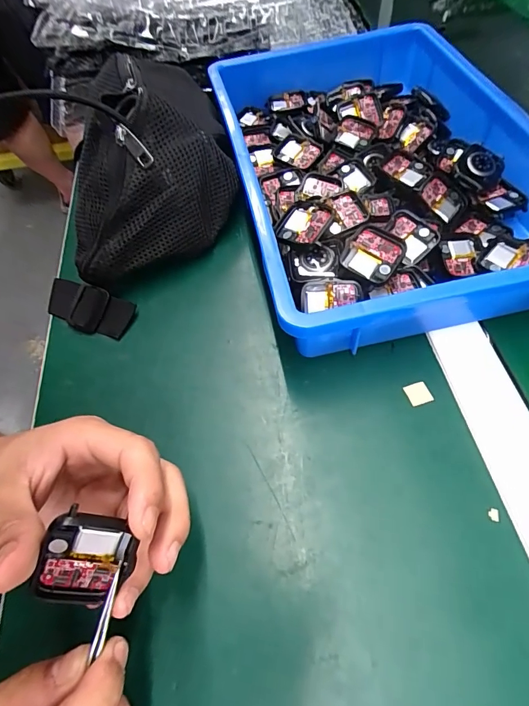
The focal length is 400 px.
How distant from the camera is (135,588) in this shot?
185 millimetres

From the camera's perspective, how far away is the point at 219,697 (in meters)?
0.201

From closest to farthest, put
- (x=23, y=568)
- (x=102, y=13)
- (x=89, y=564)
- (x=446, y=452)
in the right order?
(x=23, y=568) < (x=89, y=564) < (x=446, y=452) < (x=102, y=13)

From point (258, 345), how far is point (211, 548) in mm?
145

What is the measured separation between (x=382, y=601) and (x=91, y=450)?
173mm

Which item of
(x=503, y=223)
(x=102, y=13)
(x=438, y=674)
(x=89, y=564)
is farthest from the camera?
(x=102, y=13)

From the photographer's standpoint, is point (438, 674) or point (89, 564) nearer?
point (89, 564)

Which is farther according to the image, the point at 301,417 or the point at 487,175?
the point at 487,175

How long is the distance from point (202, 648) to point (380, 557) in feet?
0.355

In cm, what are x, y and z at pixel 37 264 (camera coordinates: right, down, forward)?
(-78.9, -30.9, 138.8)

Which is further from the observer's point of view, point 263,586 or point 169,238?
point 169,238

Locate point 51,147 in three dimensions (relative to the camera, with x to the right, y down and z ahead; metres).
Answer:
(-0.753, -0.725, 1.409)

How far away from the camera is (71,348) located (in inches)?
12.97

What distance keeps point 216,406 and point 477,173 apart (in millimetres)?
298

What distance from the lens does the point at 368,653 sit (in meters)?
0.203

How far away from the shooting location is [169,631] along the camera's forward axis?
0.716 feet

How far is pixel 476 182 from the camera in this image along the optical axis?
0.347m

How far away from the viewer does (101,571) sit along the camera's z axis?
0.176 m

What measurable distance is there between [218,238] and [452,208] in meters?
0.212

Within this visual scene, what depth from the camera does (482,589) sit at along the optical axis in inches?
8.46

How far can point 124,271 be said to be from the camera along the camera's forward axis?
13.06 inches

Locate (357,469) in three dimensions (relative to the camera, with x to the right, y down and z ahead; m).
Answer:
(0.059, 0.075, 0.256)

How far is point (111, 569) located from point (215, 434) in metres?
0.110
